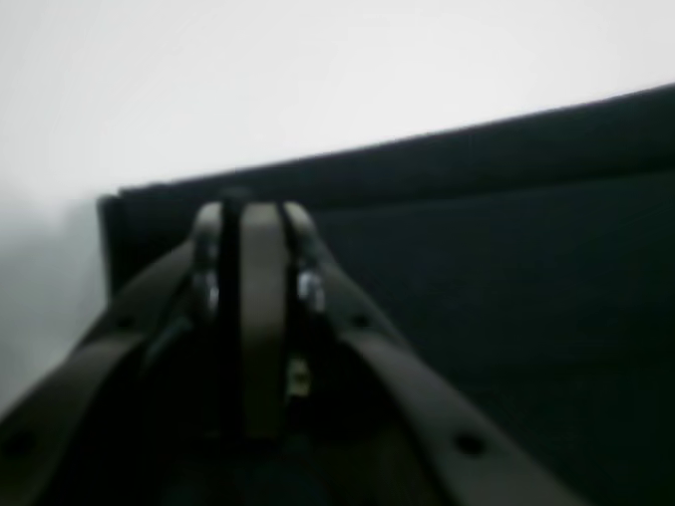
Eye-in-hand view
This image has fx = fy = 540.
For this image, determine the depth of the black T-shirt at <594, 279>. approximately 187 millimeters
From this vantage point, how far off is the spot at <136, 182>? approximately 211 millimeters
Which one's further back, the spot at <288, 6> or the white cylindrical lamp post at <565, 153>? no white cylindrical lamp post in view
depth of the spot at <446, 43> approximately 214 millimeters
